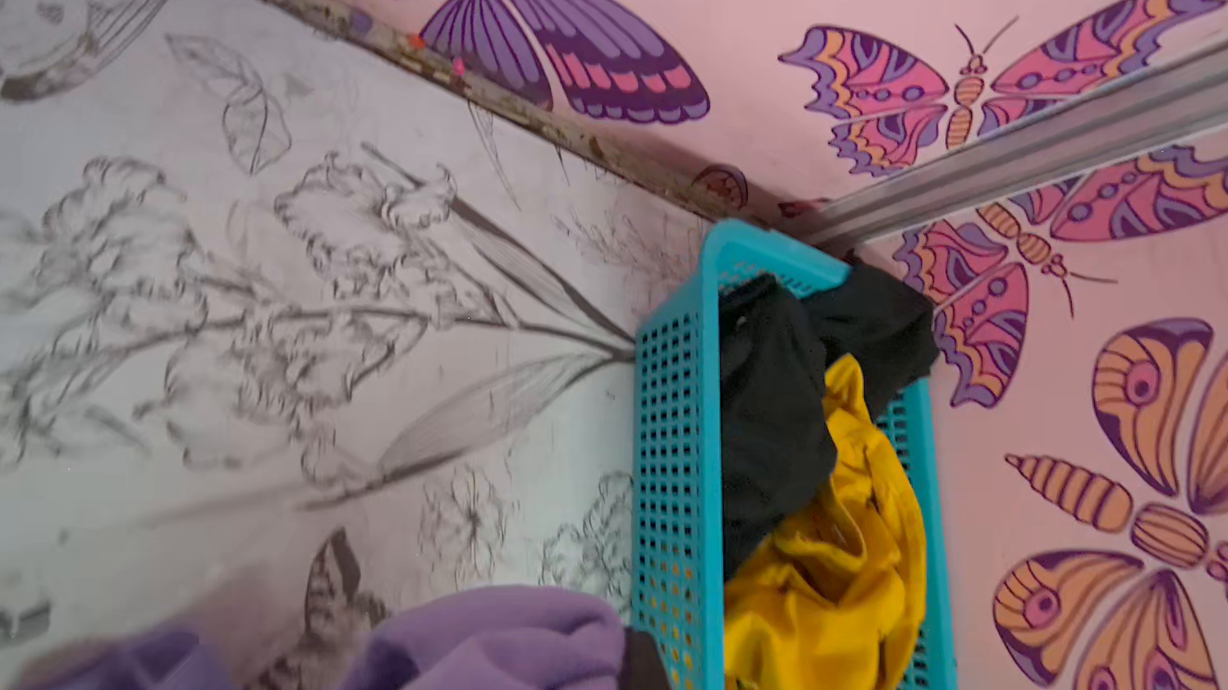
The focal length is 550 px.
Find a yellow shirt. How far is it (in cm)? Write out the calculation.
Location: (825, 599)
Edge pixels: (765, 540), (925, 609)
Apparent size = √((925 − 765)² + (609 − 540)²) = 174 px
True size ≈ 12.3 cm
Distance from the camera = focal length × true size / apparent size = 550 × 12.3 / 174 = 38.9 cm
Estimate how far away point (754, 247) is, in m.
0.343
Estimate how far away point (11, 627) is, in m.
0.203
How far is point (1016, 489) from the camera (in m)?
0.402
